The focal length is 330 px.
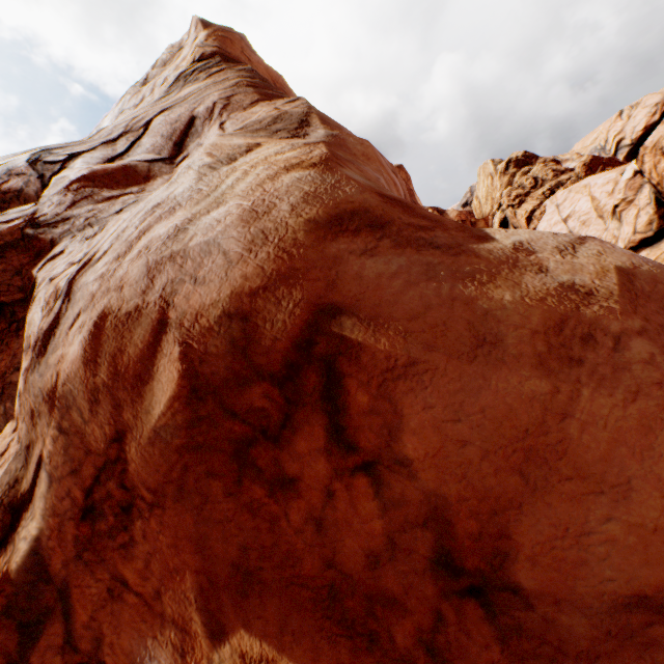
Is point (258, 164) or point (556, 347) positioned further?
point (258, 164)

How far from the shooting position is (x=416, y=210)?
4410 millimetres

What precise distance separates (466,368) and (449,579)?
206cm

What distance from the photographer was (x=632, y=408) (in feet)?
9.23

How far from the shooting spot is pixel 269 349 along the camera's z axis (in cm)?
347

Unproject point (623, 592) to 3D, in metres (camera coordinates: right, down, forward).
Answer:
(2.48, 2.22, 2.82)

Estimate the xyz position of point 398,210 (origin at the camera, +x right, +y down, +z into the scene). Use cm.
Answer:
(83, -152, 414)

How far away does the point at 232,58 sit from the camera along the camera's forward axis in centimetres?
1308

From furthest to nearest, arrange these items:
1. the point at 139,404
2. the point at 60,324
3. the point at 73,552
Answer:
the point at 60,324 > the point at 73,552 > the point at 139,404

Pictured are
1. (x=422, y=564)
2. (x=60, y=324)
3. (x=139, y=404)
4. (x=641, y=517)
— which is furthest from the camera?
(x=60, y=324)

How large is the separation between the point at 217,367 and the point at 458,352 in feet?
8.27

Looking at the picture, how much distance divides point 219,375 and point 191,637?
325cm

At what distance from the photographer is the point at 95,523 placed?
15.5ft

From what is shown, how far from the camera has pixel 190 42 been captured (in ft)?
49.0

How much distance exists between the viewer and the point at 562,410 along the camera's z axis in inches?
113

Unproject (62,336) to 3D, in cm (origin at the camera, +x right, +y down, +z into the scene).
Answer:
(-440, 8, 543)

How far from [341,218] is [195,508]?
386 cm

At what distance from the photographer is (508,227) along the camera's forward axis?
47.5 m

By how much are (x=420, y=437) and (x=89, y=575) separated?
5.13 m

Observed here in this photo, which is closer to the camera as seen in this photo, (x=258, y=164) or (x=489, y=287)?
(x=489, y=287)

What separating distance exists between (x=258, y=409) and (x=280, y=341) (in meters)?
0.77

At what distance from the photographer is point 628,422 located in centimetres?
280

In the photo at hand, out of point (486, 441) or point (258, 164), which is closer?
point (486, 441)
